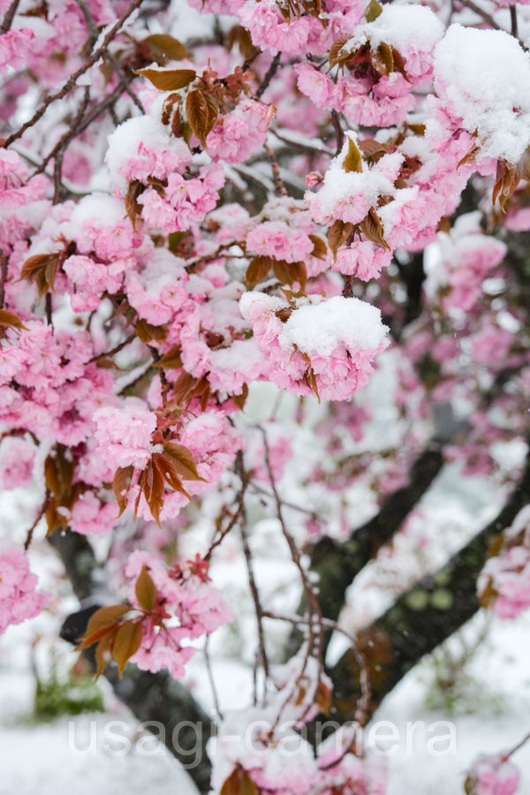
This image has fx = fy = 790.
* **the reddish young leaf @ (168,78) → the brown leaf @ (154,489) length (metres):** 0.355
* **viewer distance to the brown leaf @ (154,489) (metres):** 0.648
* **the reddish young leaf @ (168,78) depth from viewpoint (metres):** 0.687
